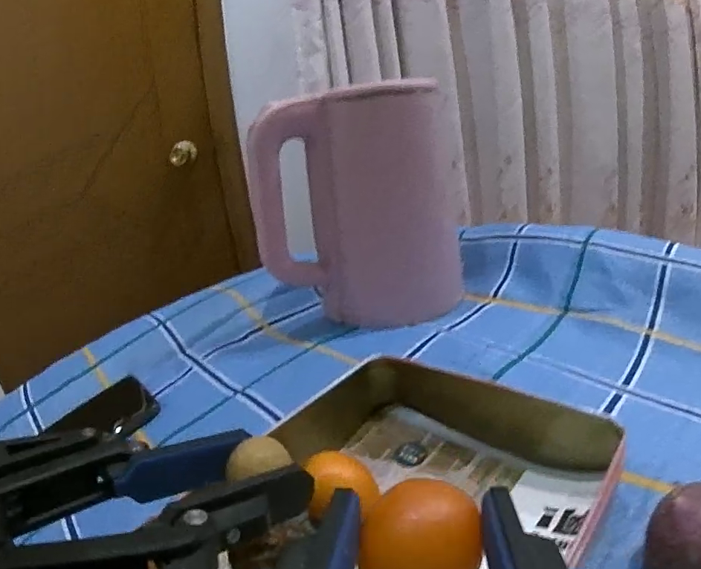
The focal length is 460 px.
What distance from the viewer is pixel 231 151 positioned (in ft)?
3.384

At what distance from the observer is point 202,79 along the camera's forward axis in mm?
967

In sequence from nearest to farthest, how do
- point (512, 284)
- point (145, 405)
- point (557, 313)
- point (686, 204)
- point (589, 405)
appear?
1. point (589, 405)
2. point (145, 405)
3. point (557, 313)
4. point (512, 284)
5. point (686, 204)

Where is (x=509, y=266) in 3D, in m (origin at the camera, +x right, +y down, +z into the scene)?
(0.158, -0.022, 0.441)

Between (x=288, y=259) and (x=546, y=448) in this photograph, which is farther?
(x=288, y=259)

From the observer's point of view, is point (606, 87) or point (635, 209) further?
point (635, 209)

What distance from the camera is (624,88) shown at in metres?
1.031

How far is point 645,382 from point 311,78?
33.46 inches

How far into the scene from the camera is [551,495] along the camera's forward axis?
18.7cm

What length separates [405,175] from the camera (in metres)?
0.372

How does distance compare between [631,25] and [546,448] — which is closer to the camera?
[546,448]

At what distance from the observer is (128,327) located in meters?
0.432

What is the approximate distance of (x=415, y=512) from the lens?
0.351 feet

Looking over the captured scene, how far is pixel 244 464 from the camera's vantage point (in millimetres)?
152

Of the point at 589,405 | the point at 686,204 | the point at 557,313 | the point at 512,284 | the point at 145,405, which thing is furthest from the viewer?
the point at 686,204

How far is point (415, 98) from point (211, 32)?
2.743 feet

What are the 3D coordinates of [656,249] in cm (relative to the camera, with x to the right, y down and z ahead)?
(26.9, -4.5, 34.4)

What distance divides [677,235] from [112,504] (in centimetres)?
146.7

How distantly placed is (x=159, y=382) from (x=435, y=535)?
0.334m

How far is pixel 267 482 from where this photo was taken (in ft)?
0.431

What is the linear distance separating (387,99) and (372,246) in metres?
0.126

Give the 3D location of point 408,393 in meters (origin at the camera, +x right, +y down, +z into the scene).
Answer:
(0.034, 0.064, 0.262)

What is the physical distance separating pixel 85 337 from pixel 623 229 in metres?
1.481
